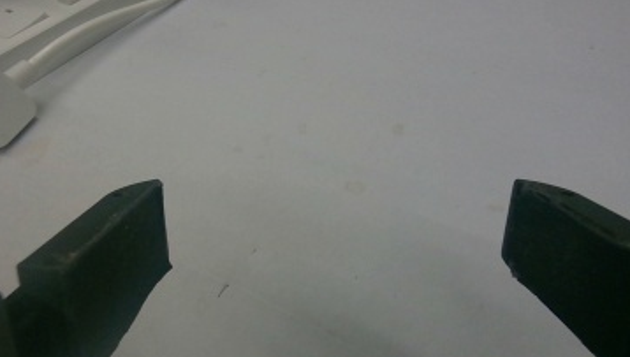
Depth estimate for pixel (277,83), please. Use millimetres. Roughly 221 millimetres from the viewpoint.
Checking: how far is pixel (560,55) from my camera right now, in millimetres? The camera is 226 millimetres from pixel (560,55).
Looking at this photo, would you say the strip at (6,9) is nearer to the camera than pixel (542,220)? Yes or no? no
